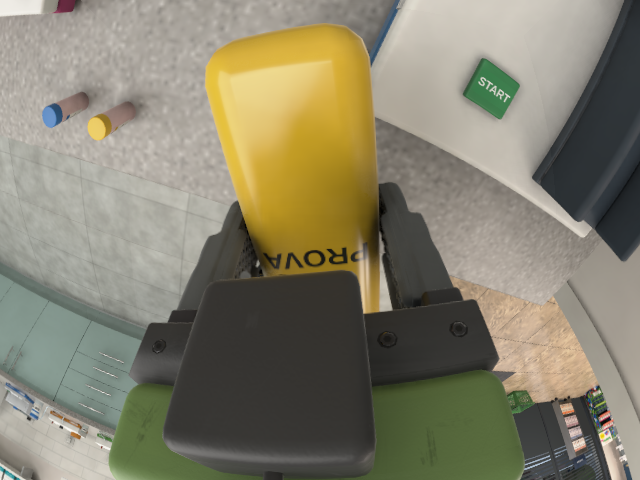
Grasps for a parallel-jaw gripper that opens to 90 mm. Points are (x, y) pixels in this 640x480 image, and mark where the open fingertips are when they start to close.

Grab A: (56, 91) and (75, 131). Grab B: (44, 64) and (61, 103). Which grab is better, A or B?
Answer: A

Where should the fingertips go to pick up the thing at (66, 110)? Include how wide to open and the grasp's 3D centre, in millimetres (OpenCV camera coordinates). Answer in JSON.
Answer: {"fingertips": [[64, 86], [76, 126]], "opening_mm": 43, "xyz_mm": [-234, -125, 195]}

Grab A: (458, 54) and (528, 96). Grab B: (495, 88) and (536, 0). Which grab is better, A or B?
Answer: A

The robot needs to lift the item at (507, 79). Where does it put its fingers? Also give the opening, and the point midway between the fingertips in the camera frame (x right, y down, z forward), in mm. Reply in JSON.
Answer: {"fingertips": [[458, 67], [518, 109]], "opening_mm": 59, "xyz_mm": [118, -104, 167]}

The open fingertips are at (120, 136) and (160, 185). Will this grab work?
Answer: No

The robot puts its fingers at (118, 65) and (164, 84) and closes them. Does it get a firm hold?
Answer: No

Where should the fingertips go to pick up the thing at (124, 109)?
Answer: [[108, 96], [126, 137]]

